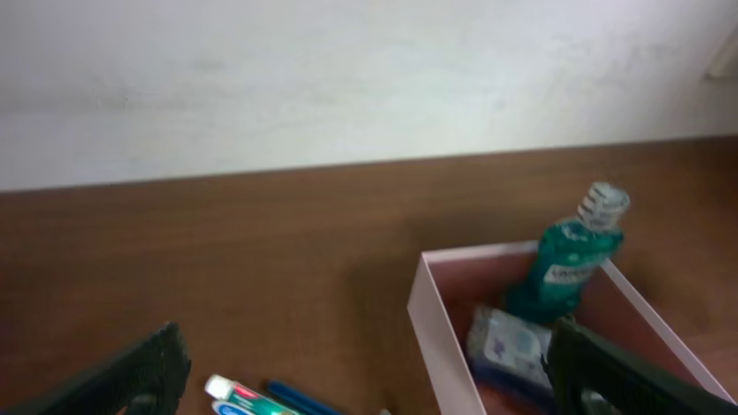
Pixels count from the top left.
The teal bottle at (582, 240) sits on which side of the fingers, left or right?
Right.
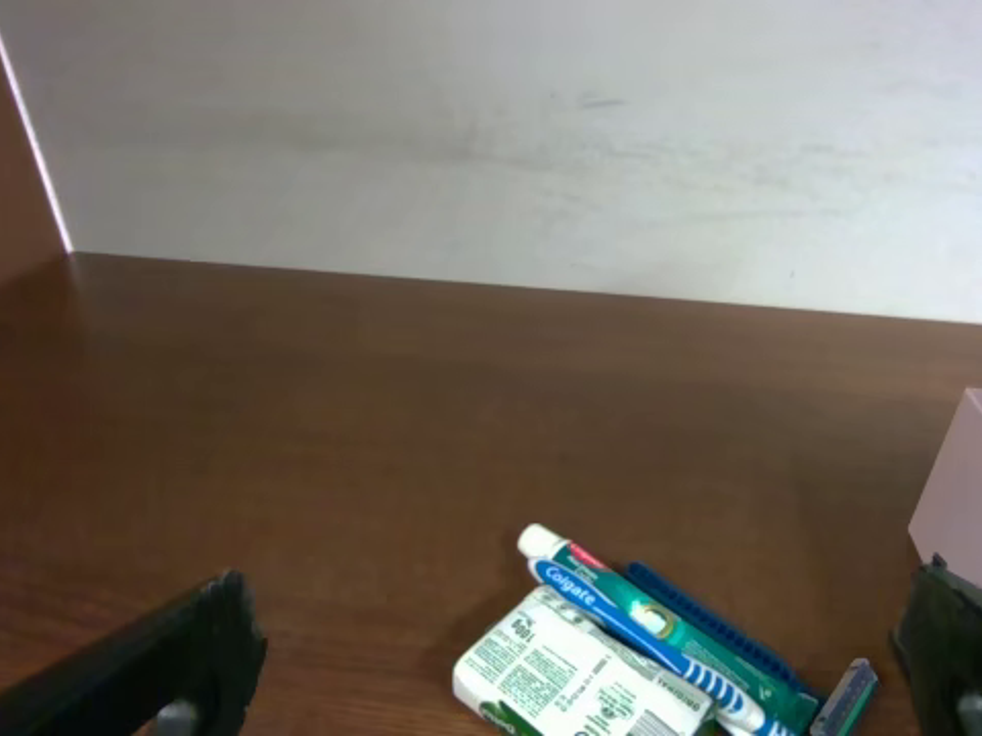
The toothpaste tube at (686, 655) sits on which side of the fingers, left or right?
Right.
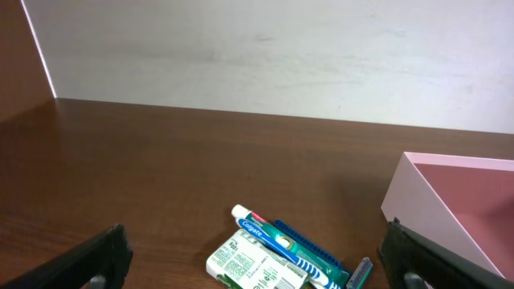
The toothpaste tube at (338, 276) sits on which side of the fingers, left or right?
Right.
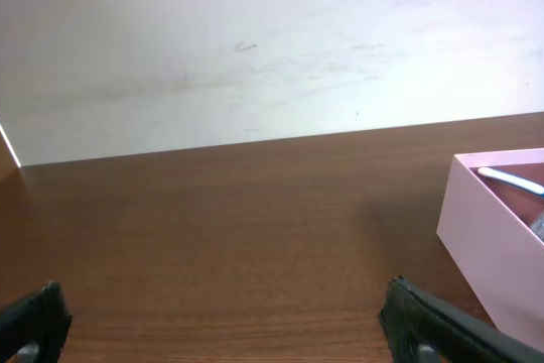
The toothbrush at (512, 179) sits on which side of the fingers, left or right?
Right.
